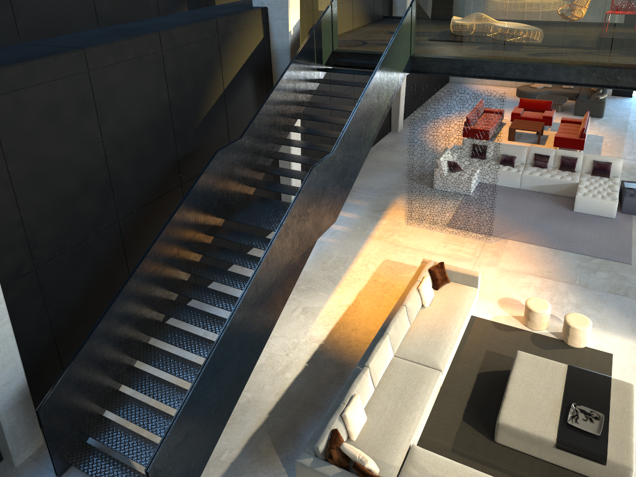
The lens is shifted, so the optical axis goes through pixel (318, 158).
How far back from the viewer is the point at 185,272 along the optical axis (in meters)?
8.36

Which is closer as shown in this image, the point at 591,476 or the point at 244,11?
the point at 591,476

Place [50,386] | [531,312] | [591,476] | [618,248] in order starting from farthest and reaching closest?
[618,248] → [531,312] → [50,386] → [591,476]

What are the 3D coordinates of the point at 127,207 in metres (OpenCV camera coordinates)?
(-2.90, 0.74, 8.30)

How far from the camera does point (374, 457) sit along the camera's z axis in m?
6.43

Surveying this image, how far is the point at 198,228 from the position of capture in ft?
27.8

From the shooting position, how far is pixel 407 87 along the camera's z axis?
746 inches

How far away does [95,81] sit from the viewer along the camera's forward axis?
744 cm

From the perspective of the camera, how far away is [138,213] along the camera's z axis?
8527 millimetres

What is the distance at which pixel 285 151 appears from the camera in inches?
467

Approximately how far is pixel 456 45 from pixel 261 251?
10.7 metres

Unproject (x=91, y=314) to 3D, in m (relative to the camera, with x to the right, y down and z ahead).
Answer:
(-3.32, 2.28, 7.99)

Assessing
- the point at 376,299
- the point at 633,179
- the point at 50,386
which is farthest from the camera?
the point at 633,179

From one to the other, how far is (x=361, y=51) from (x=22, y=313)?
7694mm

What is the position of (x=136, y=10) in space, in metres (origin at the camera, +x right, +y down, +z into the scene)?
(-3.19, -2.60, 9.57)

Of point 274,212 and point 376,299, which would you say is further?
point 376,299

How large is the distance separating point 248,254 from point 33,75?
153 inches

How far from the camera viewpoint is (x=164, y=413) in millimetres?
7040

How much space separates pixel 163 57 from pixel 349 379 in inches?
216

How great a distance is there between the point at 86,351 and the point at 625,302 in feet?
28.5

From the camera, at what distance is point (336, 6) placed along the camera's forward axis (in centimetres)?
1147

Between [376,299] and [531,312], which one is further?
[376,299]

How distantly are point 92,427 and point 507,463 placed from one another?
17.3 feet
